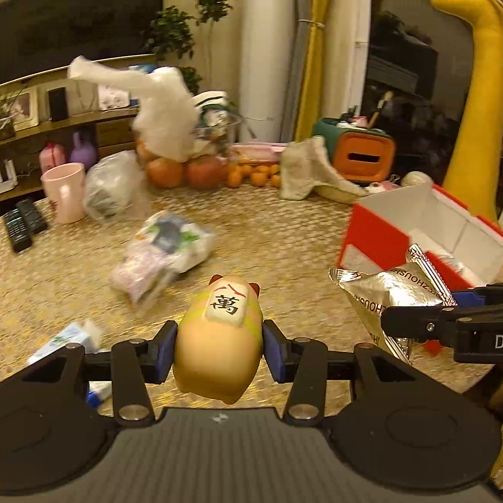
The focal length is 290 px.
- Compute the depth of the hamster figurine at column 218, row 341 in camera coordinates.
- It's roughly 122 mm from the lens.
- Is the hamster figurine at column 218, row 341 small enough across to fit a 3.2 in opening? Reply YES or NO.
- YES
